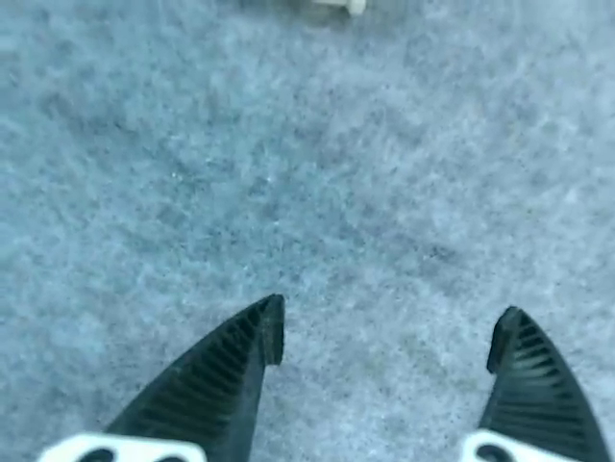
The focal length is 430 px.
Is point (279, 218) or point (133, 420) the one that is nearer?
point (133, 420)

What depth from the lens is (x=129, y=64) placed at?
0.380ft

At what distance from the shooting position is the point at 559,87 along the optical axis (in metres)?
0.12

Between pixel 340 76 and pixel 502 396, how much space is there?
8.7 centimetres

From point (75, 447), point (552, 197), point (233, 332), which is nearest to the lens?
point (75, 447)

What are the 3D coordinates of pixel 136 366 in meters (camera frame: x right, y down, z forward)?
(-0.053, 0.039, 0.126)

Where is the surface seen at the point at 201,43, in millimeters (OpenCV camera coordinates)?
(-32, -50, 116)

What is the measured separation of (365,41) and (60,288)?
0.357 feet

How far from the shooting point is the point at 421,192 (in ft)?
0.40

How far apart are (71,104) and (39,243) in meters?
0.04

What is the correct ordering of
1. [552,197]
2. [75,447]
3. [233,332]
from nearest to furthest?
[75,447], [233,332], [552,197]

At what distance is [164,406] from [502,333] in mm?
78

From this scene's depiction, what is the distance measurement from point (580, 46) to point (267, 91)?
0.288 ft

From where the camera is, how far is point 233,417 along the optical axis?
0.08m

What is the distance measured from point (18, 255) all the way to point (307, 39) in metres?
0.10

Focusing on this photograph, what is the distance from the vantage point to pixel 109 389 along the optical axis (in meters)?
0.13

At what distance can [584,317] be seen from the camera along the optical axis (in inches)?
5.15

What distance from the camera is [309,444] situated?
0.13 meters

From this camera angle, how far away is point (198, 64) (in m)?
0.12

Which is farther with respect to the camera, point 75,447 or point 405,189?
point 405,189

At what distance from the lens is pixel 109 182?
119mm

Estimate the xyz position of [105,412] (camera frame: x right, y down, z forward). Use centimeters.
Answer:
(-6.3, 5.3, 12.7)

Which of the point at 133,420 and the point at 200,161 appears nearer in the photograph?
the point at 133,420
